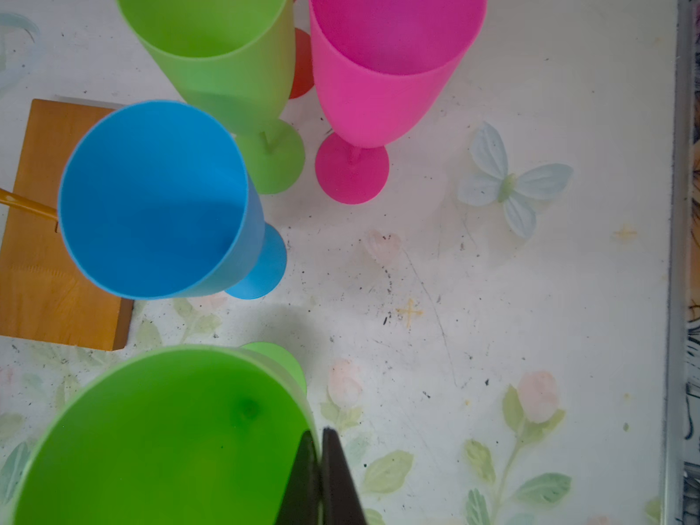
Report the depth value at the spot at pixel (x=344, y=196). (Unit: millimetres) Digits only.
301
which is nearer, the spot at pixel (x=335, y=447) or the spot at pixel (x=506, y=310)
spot at pixel (x=335, y=447)
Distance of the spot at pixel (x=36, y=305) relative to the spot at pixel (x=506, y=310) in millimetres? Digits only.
442
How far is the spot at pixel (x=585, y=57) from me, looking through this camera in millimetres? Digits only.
349
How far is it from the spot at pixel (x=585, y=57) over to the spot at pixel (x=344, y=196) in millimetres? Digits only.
290
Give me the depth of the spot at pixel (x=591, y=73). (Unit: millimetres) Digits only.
348
